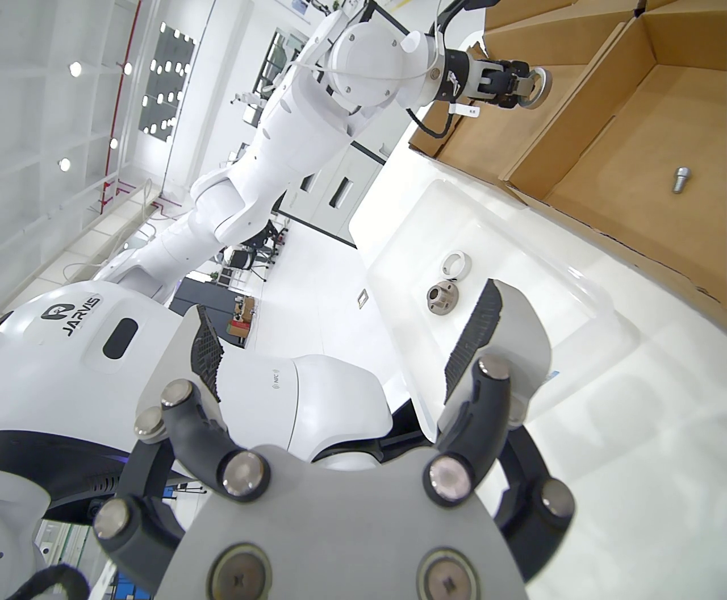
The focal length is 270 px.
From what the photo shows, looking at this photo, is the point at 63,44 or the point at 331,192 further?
the point at 63,44

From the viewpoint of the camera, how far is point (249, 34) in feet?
15.33

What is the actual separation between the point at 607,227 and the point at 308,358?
487mm

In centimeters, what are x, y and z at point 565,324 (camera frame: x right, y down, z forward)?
(23.0, 4.0, 27.6)

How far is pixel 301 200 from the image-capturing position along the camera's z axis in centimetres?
105.6

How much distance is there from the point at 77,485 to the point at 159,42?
684.9 centimetres

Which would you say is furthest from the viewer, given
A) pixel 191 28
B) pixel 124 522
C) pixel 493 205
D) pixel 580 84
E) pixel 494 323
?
pixel 191 28

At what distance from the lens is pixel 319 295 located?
3.06m

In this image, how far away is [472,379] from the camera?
7.2 cm

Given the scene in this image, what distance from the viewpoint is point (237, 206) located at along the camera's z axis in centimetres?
40.7

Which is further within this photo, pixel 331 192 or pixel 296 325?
pixel 296 325

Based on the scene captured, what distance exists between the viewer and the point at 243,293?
490.7cm

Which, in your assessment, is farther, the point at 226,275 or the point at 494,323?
the point at 226,275

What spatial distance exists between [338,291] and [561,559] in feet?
8.14

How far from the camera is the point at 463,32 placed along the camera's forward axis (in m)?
1.99

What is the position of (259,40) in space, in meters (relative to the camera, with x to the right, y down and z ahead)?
(-1.611, -4.470, 4.758)

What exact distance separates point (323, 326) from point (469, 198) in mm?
2428

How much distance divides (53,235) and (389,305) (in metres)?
6.80

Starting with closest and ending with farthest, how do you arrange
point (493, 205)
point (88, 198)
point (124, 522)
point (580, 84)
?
point (124, 522)
point (580, 84)
point (493, 205)
point (88, 198)

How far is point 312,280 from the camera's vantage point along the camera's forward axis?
11.153ft

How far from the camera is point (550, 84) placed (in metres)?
0.32

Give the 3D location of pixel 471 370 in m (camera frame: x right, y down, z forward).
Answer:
(0.034, 0.024, 0.075)

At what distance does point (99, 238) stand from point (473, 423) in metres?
7.27
